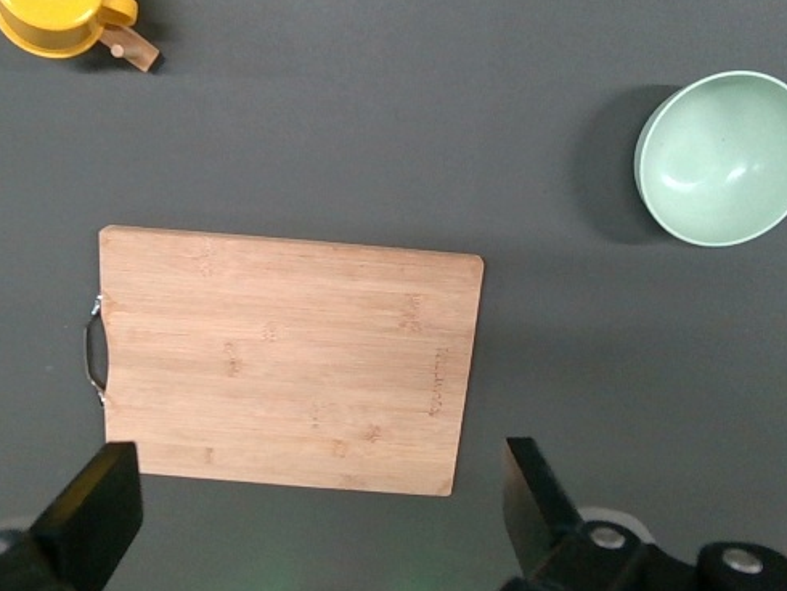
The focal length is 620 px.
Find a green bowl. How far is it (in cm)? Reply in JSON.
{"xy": [723, 164], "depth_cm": 51.4}
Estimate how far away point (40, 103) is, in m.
0.51
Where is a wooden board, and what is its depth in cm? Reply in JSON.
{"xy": [273, 362], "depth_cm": 55.8}
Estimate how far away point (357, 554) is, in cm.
62.4
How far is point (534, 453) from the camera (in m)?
0.14
